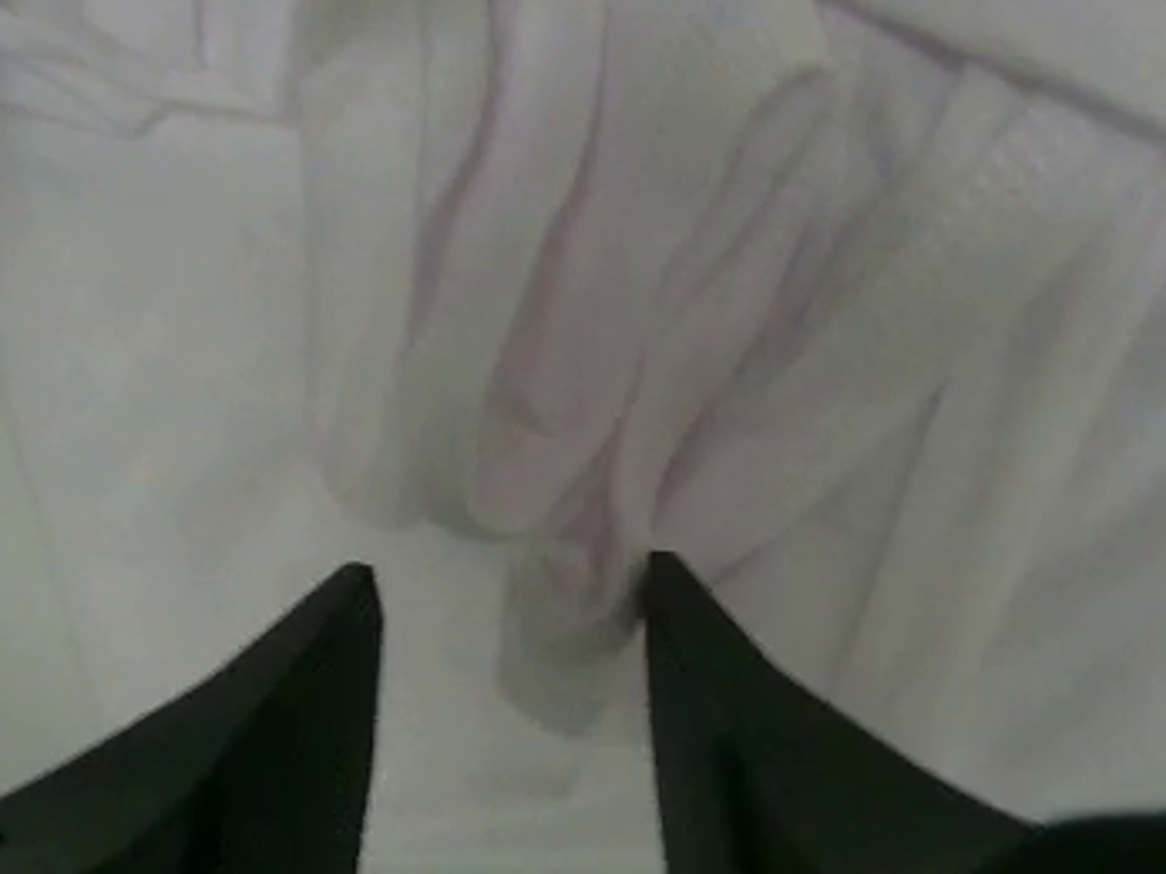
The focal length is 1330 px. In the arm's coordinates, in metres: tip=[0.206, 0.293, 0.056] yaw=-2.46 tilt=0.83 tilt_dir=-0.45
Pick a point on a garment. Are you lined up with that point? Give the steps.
Garment: at (878, 75)
Going straight down, the gripper lands at: (617, 528)
Error right in the picture ≈ 0.032 m
Error up in the picture ≈ 0.057 m
Picture right, in the arm's axes = (cos(yaw), sin(yaw)) = (cos(-2.46), sin(-2.46)) = (-0.777, -0.630)
Picture up, in the arm's axes = (-sin(yaw), cos(yaw)) = (0.630, -0.777)
Move = error right × picture right + error up × picture up = 0.032 × (-0.777, -0.630) + 0.057 × (0.630, -0.777) = (0.011, -0.064) m
Target = tip + move = (0.206, 0.293) + (0.011, -0.064) = (0.217, 0.229) m
Distance to move = √(0.011² + (-0.064)²) = 0.065 m
Lined up (within 0.02 m)? 0.065 ≥ 0.02, so no
